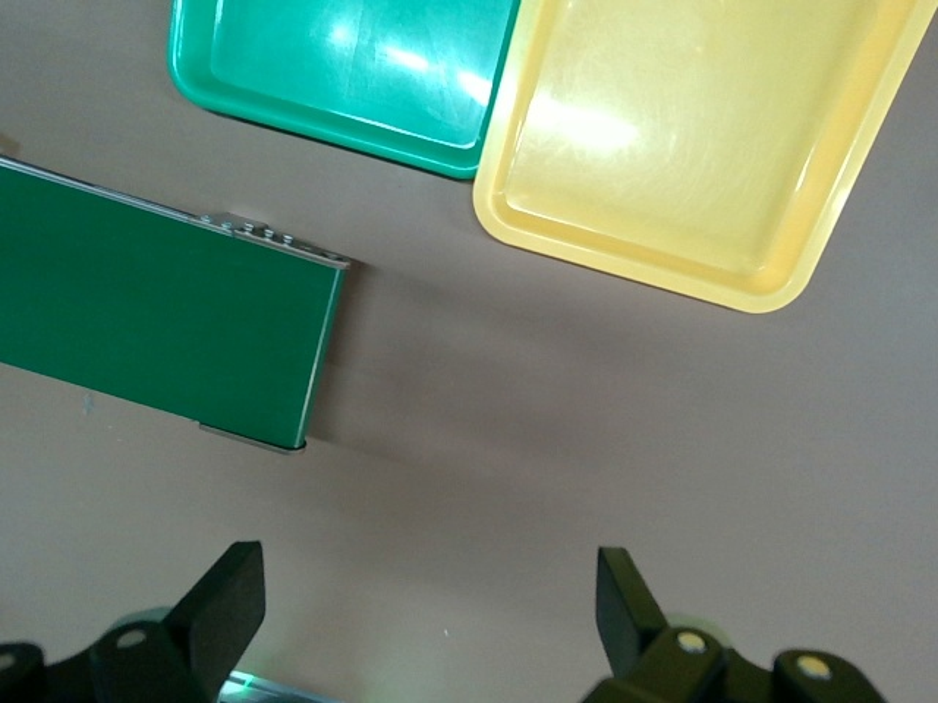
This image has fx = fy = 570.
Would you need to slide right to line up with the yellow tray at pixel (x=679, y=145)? Yes
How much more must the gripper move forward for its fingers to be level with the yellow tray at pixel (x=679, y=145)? ~28.7 centimeters
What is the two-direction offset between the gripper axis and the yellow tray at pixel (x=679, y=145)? Right: 17.0 centimeters, up: 18.6 centimeters
